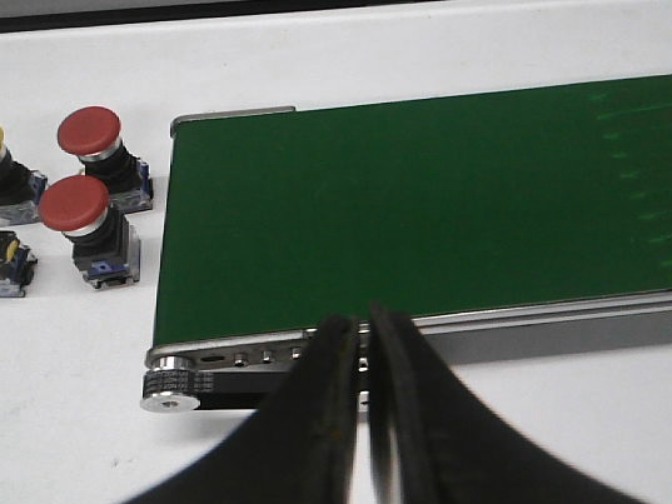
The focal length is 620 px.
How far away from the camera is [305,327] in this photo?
31.3 cm

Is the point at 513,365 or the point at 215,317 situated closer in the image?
the point at 215,317

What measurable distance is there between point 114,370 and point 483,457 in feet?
1.158

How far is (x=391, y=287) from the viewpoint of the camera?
12.63 inches

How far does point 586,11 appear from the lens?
519 mm

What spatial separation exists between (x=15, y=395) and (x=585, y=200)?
0.347m

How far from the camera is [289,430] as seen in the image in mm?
73

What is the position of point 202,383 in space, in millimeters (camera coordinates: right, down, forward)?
(-64, 63, 305)

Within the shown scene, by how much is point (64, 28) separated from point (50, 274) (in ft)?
0.826

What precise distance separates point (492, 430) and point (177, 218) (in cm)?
30.2

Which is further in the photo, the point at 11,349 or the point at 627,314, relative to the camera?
the point at 11,349

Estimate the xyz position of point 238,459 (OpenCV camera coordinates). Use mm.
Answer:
(-10, 21, 66)

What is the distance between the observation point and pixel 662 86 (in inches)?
14.89

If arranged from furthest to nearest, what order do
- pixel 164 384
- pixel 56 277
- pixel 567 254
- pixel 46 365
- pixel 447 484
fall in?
pixel 56 277
pixel 46 365
pixel 567 254
pixel 164 384
pixel 447 484

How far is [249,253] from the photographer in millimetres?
337

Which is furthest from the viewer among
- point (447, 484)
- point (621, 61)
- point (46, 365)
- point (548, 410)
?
point (621, 61)

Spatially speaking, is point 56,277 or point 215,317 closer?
point 215,317

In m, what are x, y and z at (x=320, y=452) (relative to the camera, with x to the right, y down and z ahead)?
(-0.002, 0.021, 0.068)

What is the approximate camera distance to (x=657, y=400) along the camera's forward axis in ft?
1.149

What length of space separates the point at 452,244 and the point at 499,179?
0.053m

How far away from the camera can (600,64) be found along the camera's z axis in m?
0.487

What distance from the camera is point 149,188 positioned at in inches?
17.17

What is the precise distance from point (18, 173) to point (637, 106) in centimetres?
39.7
